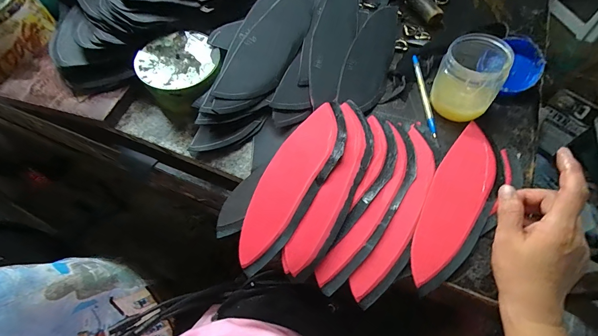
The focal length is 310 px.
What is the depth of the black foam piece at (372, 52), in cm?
46.1
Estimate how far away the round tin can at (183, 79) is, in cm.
40.4
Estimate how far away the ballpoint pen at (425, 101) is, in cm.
43.5
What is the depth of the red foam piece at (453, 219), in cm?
34.8
